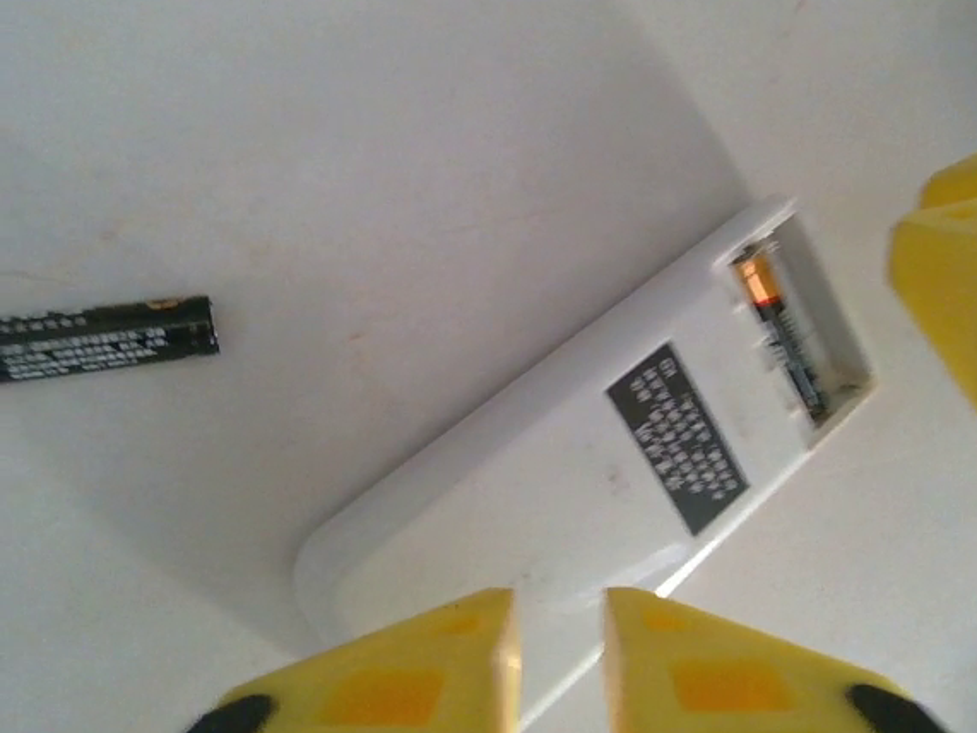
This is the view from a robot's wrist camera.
### If you slide a card upward over the picture from the bottom, which of the remote control or the batteries disappears later?
the batteries

### Viewing this photo upside down, on which side of the batteries does the remote control appear: right or left?
right

### If the gripper moved right, as seen from its wrist camera, would that carry it toward the batteries?
yes

